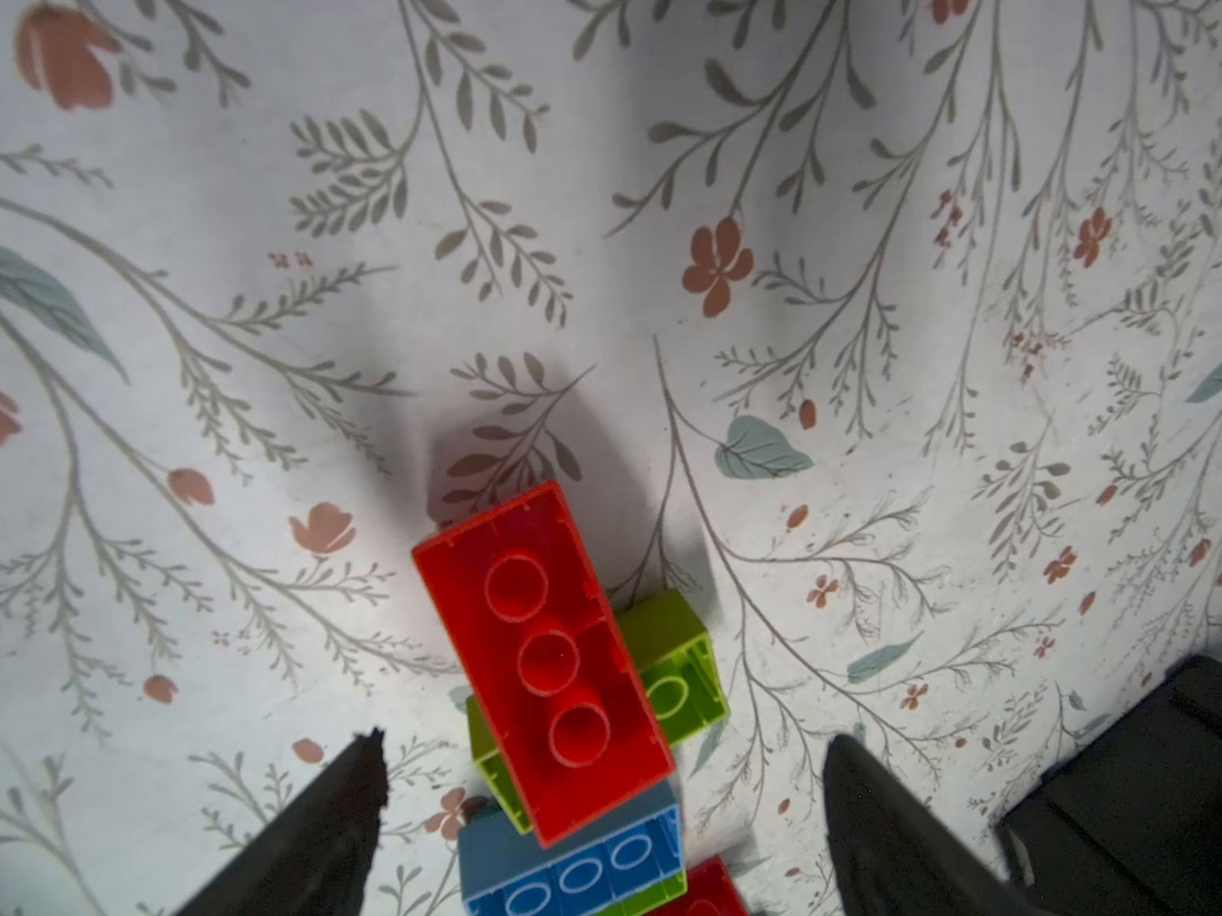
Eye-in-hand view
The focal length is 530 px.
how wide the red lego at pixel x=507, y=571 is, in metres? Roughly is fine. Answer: 0.03
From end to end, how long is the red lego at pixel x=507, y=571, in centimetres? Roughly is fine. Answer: 7
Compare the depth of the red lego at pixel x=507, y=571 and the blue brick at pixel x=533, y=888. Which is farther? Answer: blue brick
